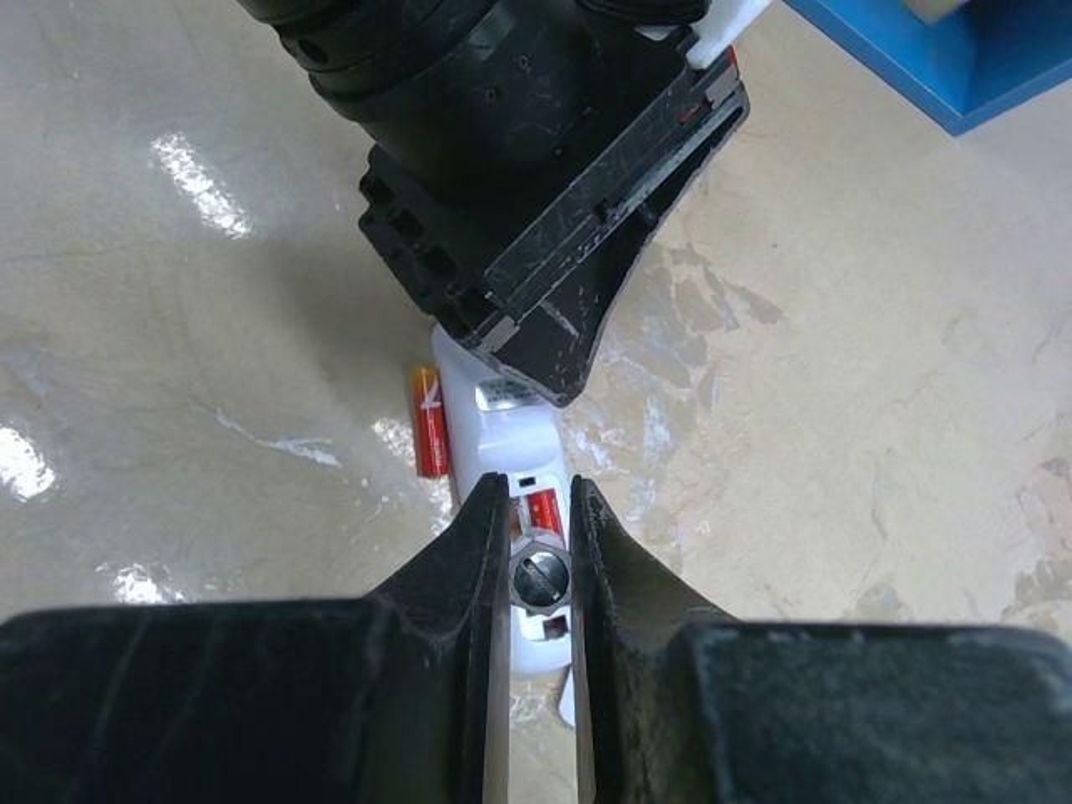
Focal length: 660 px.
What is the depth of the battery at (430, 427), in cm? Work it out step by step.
True size ≈ 4.2 cm
Endpoints: (425, 365), (434, 475)
Size in the image = √((434 - 425)² + (475 - 365)²) = 110 px
Depth = focal length · true size / size in the image = 660 · 4.2 / 110 = 25.2 cm
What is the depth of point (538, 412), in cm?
25.8
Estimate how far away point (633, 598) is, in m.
0.08
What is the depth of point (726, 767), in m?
0.03
